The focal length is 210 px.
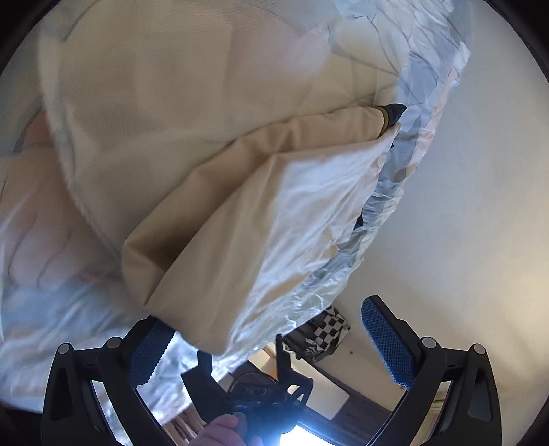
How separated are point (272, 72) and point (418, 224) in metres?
0.922

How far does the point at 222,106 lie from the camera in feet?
0.301

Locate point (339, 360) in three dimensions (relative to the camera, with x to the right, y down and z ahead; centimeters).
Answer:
(63.9, 120.3, 170.9)

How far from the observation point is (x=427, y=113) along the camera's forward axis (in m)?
0.241

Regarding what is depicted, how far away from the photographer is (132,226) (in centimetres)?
9.4

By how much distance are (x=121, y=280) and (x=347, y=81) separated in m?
0.239

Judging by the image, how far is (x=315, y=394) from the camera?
1.564 metres

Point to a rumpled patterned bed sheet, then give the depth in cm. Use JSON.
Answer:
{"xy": [412, 161], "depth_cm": 33.2}

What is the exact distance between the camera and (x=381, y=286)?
1118 millimetres

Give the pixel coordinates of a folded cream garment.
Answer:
(275, 213)

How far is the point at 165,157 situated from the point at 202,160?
23mm

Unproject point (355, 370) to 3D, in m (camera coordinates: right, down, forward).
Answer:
(0.789, 1.301, 1.626)

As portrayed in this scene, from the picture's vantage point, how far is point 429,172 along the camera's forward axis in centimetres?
61.6

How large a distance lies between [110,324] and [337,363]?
2.097 m

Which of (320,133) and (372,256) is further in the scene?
(372,256)

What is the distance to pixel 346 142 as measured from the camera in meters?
0.151

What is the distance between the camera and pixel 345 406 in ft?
4.663

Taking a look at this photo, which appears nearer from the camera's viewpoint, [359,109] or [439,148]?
[359,109]

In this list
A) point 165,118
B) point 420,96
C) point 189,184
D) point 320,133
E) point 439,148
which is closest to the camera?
point 165,118
